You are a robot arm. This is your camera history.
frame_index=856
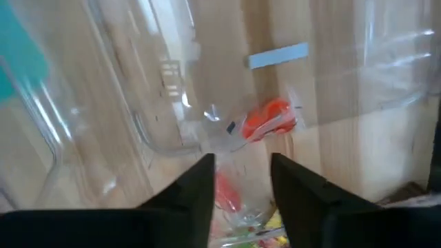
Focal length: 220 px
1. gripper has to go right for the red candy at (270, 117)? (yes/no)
yes
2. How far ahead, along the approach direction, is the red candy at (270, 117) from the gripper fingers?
about 7.1 cm
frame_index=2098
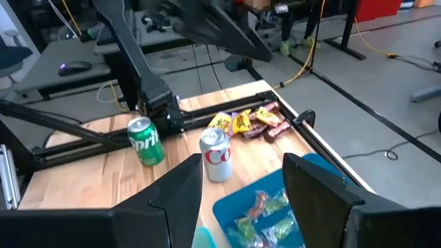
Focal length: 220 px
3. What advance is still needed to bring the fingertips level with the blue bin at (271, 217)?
about 24.9 cm
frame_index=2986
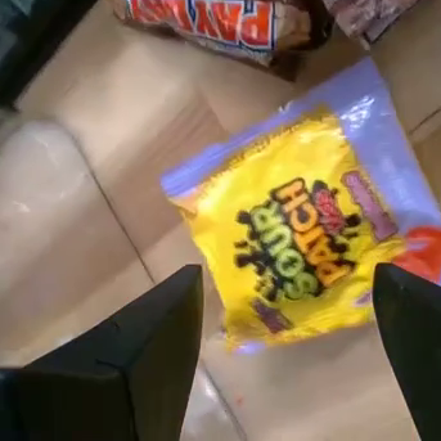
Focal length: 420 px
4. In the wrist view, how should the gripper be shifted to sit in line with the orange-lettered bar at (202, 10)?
left by 2.7 cm, then up by 6.8 cm
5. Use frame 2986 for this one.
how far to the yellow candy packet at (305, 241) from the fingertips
about 3.4 cm
